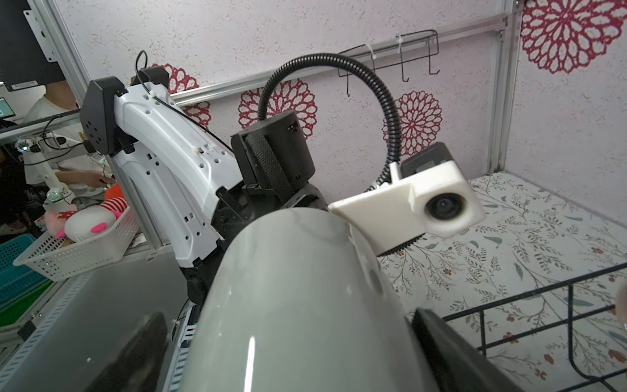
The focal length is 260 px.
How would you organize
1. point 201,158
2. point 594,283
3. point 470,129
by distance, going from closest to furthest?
1. point 201,158
2. point 594,283
3. point 470,129

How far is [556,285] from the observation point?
33.4 centimetres

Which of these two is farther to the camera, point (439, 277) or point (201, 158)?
point (439, 277)

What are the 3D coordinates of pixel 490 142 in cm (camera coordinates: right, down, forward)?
(50.9, -14.9, 80.7)

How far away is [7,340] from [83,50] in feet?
1.99

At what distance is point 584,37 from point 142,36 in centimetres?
91.9

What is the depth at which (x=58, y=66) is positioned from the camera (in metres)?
0.61

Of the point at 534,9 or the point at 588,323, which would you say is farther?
the point at 534,9

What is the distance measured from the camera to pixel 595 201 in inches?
24.18

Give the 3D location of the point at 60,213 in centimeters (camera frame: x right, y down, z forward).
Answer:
(-77.7, 4.9, 74.2)

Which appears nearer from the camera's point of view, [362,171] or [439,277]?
[439,277]

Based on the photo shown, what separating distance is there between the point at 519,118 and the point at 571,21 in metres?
0.22

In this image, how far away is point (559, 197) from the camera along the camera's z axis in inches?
26.71

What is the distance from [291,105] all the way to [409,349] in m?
0.65

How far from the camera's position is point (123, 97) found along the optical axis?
1.038ft

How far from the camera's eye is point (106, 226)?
67.8 centimetres

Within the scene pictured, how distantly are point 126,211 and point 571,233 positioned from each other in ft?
3.46

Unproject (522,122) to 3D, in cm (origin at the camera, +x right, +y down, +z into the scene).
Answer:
(54.0, -18.2, 72.7)

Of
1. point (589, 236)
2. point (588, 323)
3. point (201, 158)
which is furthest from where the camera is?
point (589, 236)

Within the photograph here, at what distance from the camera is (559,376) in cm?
36.8

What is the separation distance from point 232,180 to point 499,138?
2.638 ft

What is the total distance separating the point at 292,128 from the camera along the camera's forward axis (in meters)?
0.23

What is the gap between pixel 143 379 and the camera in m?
0.08
